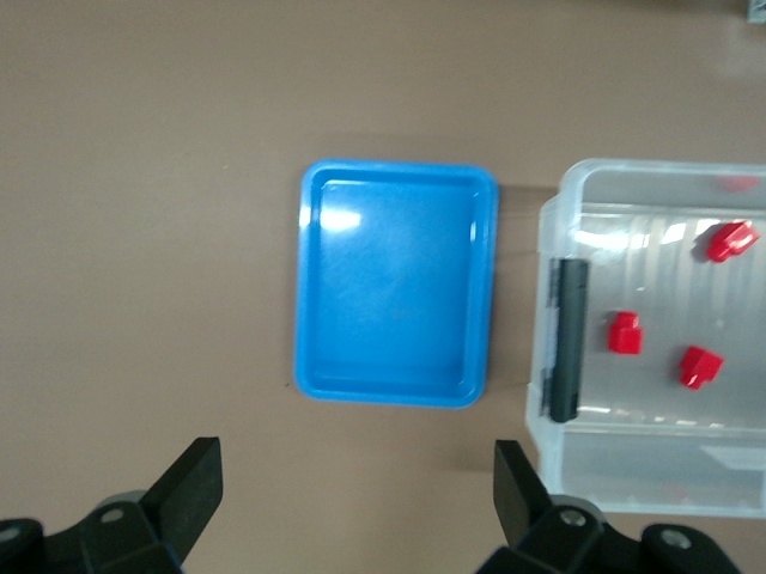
Operator: Looking at the blue tray, how wide is it?
A) 16.8 centimetres B) 10.6 centimetres C) 26.5 centimetres D) 42.0 centimetres
Robot: C
Operator: Next: overall length of the small bright red plastic block at 626,335.
A) 17.7 centimetres B) 5.8 centimetres C) 8.4 centimetres D) 12.2 centimetres
Robot: B
